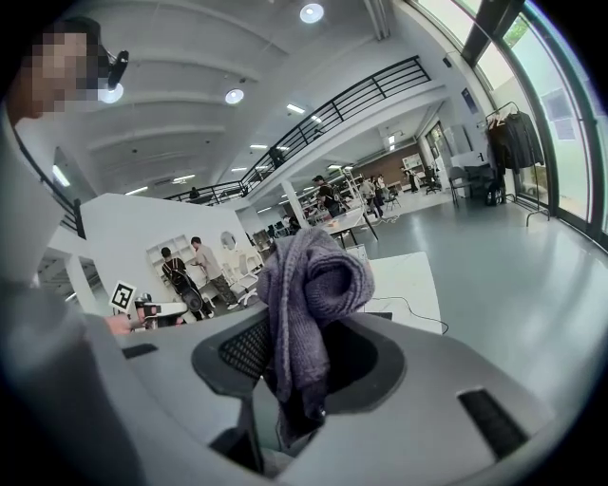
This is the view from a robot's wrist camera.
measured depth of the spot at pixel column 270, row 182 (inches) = 208.4
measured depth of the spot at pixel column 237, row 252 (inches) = 156.5
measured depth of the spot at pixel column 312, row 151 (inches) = 152.4
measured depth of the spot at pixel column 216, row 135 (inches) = 185.1
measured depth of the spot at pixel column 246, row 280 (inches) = 99.4
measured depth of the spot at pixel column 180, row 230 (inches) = 113.8
